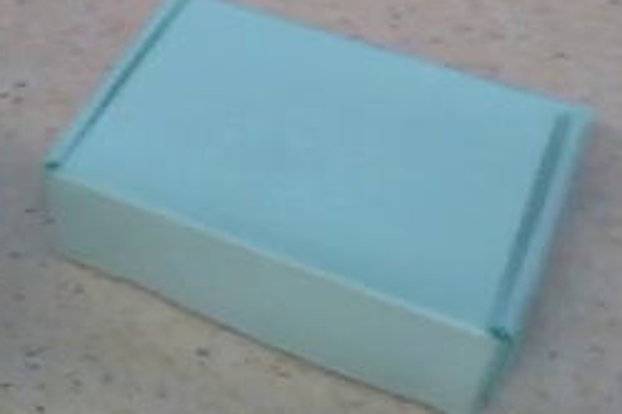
I need the width of the closed pale blue box at (315, 193). I need it in centimeters. Answer in a sentence.
Answer:
Width-wise, the closed pale blue box at (315, 193) comes in at 15.4 centimetres.
How far away does the closed pale blue box at (315, 193) sit from the point where this was shot? I need it in centimeters. Answer in a sentence.
Answer:
The image puts the closed pale blue box at (315, 193) at a depth of 30.6 centimetres.
